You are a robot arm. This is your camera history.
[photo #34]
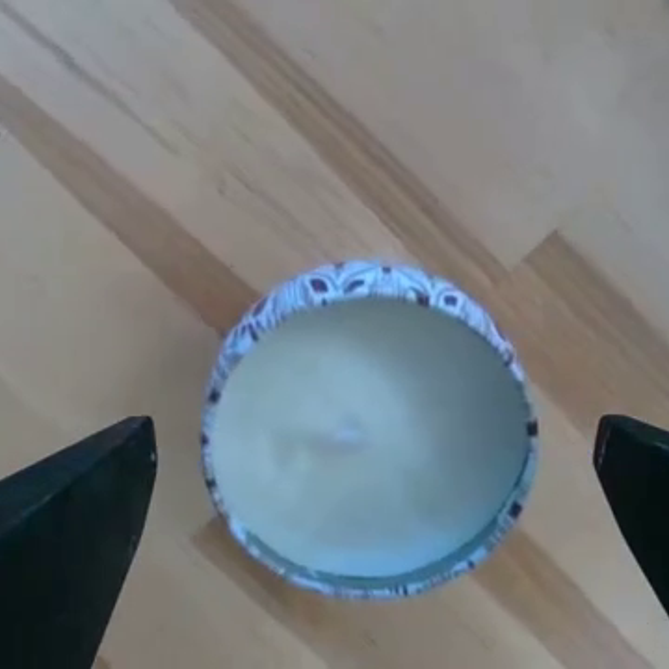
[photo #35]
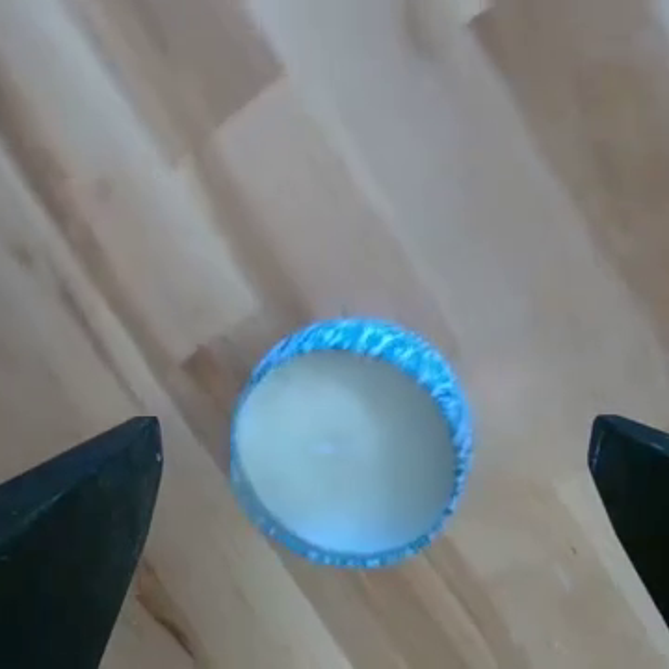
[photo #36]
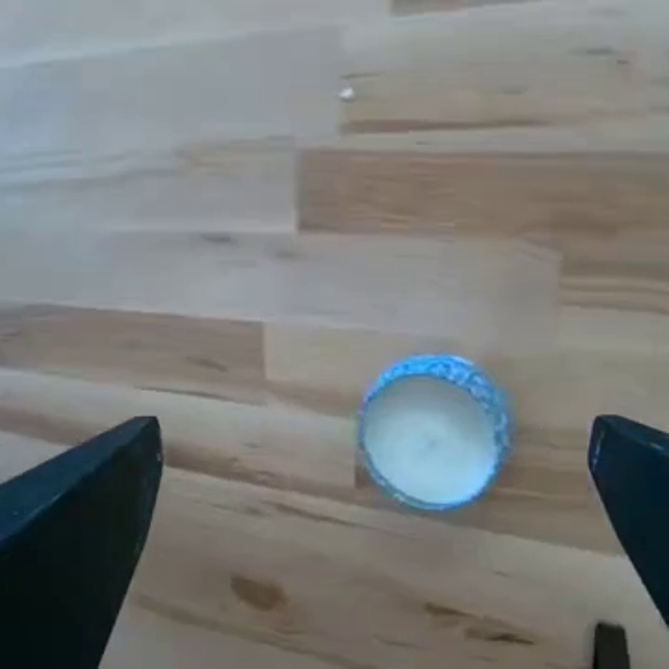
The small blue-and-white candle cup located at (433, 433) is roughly 2.5 inches across.
